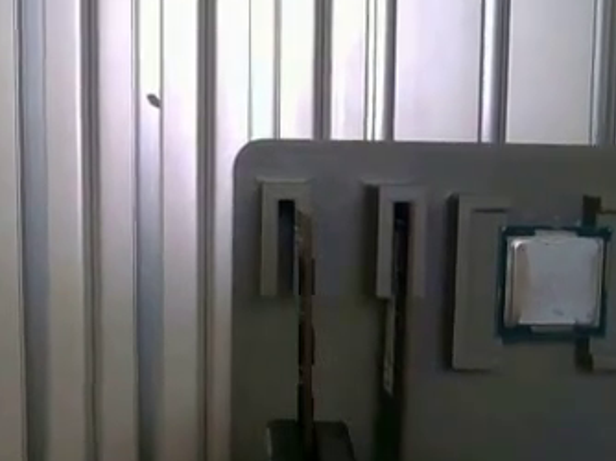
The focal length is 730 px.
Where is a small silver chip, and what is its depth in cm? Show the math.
Pixel: (552, 264)
Edges: (552, 331), (555, 231)
Apparent size = sqrt((555 - 552)**2 + (331 - 231)**2) = 100 px
True size ~ 3.3 cm
Distance from the camera = focal length * true size / apparent size = 730 * 3.3 / 100 = 24.1 cm
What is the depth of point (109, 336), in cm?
25.5
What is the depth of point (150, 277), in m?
0.26
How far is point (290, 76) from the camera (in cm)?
24.9
